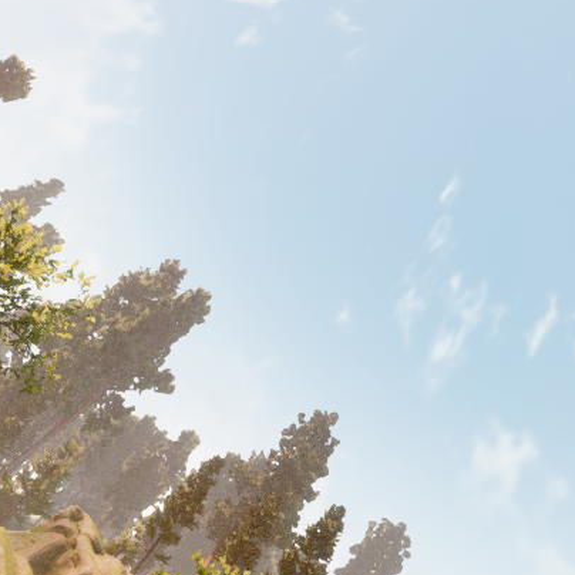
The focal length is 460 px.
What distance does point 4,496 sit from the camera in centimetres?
6388

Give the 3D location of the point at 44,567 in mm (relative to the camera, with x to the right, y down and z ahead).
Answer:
(-23411, 26517, 41882)

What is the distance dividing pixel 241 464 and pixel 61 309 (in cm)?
5874

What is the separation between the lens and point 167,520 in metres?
52.9

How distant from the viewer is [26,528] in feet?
243

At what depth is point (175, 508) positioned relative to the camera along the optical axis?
177ft

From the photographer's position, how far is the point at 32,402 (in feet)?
233

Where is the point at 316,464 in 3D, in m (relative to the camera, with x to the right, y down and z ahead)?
(3.91, 29.25, 79.03)

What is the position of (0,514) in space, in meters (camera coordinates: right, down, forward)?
(-44.81, 35.02, 66.71)

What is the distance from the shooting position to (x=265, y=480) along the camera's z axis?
75.4m

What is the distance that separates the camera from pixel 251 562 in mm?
53049

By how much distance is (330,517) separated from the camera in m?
51.0

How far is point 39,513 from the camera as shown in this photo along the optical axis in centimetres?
6354

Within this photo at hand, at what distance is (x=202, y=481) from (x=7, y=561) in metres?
27.1
